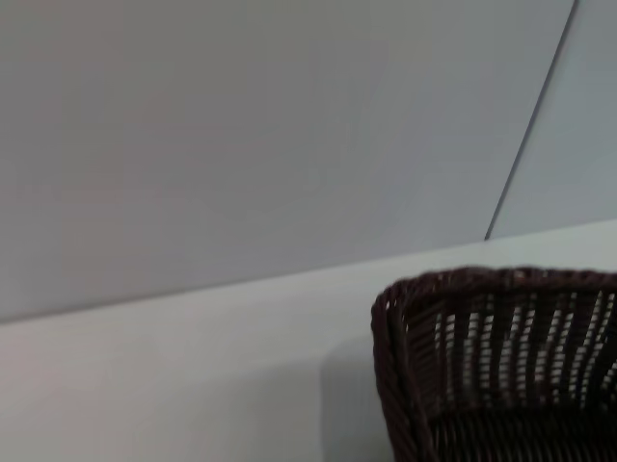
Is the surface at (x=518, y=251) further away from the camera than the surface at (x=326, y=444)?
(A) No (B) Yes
(B) Yes

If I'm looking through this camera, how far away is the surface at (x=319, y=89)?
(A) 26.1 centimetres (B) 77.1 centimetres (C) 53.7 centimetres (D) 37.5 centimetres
(D) 37.5 centimetres

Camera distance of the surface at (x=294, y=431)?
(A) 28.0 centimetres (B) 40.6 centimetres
(B) 40.6 centimetres

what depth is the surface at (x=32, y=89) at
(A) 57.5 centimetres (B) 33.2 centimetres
(B) 33.2 centimetres

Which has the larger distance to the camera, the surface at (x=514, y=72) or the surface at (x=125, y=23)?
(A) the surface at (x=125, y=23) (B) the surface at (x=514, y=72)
(B) the surface at (x=514, y=72)

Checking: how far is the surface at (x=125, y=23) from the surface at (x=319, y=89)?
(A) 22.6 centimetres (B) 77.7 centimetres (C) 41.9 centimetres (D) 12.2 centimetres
(D) 12.2 centimetres

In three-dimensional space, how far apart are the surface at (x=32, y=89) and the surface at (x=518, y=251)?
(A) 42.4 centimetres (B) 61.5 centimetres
(A) 42.4 centimetres

